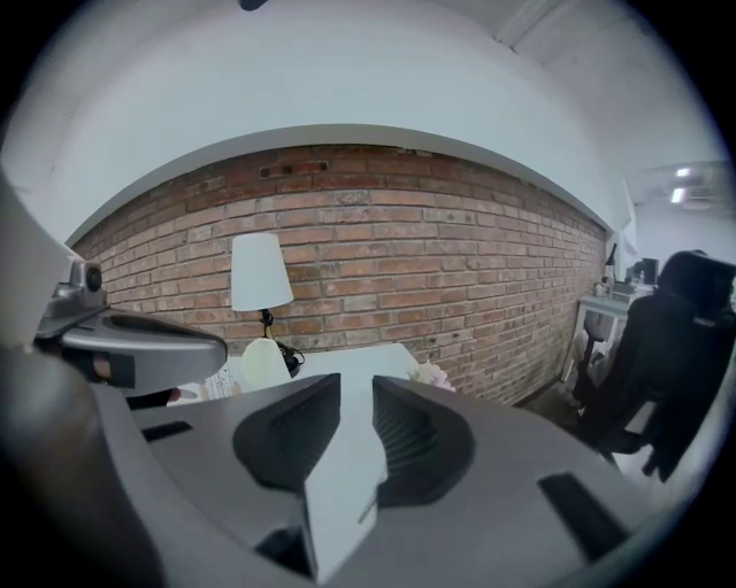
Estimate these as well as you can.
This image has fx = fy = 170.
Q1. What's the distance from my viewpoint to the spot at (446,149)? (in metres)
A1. 0.450 m

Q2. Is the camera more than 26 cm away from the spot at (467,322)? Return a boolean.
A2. true

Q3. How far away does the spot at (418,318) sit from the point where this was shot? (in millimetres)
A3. 604 mm

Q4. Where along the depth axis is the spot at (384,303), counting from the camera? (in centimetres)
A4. 57.8 cm

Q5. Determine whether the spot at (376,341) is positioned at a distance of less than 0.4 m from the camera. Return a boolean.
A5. false

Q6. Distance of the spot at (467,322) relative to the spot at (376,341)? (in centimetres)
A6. 38.6 cm

